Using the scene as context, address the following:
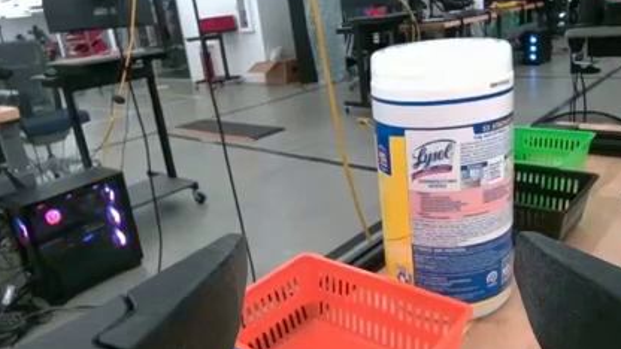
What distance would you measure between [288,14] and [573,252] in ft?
20.225

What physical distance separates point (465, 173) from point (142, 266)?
2.091 metres

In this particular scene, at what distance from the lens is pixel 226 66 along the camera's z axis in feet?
19.987

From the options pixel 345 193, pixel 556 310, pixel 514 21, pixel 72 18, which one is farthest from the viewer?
pixel 514 21

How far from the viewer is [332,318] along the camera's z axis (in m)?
0.394

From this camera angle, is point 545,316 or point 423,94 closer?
point 545,316

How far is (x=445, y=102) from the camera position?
0.314 m

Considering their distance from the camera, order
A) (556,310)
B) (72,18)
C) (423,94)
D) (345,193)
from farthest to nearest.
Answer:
(345,193) > (72,18) > (423,94) > (556,310)

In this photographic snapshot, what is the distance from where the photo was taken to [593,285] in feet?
0.250

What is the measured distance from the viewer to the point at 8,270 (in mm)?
2231

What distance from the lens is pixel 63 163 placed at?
2838 millimetres

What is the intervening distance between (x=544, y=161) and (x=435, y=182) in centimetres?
36.5

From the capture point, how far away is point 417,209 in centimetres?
35.2

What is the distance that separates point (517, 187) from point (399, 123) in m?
0.292

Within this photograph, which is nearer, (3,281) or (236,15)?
(3,281)

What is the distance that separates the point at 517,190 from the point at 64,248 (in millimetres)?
1940

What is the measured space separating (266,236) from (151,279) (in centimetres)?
221.4

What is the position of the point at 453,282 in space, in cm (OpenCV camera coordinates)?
(11.0, 8.3, 36.7)

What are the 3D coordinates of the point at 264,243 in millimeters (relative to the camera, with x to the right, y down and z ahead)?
(-203, 313, 2212)

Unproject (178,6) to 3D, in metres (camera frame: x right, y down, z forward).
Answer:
(-1.512, -1.933, 5.580)

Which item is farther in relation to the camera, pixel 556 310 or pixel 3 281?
pixel 3 281

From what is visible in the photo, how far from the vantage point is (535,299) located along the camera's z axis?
9.5cm

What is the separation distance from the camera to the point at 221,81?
611.1cm
